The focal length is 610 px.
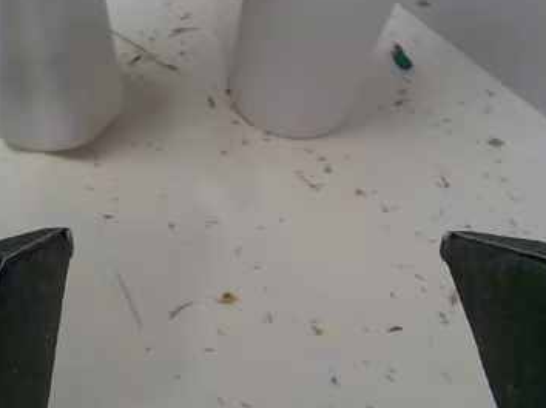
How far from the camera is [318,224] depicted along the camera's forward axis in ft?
1.088

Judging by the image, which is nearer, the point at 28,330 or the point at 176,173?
the point at 28,330

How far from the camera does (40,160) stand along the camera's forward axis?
12.41 inches

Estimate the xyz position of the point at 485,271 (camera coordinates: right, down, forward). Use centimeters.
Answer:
(3.2, 1.0, 9.8)

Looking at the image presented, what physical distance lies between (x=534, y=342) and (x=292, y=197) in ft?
0.837

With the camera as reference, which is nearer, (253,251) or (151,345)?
(151,345)

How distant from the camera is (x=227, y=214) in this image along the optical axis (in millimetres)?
322

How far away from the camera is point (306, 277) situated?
0.311 m

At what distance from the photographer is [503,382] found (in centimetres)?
9.3

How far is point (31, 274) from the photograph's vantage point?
81mm

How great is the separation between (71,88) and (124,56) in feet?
0.307

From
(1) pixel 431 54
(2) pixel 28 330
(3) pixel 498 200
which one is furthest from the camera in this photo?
(1) pixel 431 54

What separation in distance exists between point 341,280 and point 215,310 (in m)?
0.067

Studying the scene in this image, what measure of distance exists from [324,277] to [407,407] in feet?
0.232

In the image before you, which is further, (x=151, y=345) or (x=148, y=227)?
(x=148, y=227)

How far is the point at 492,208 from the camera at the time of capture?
0.364 meters

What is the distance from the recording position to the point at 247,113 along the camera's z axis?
35.7cm

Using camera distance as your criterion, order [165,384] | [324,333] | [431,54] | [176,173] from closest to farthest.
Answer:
[165,384], [324,333], [176,173], [431,54]

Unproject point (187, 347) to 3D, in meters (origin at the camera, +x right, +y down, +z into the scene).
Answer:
(-0.039, 0.065, 0.276)

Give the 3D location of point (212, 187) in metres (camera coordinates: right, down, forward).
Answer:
(-0.033, -0.009, 0.331)

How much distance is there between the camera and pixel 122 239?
0.300 metres

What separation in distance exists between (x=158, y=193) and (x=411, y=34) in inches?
9.15

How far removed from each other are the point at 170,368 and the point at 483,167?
227 mm
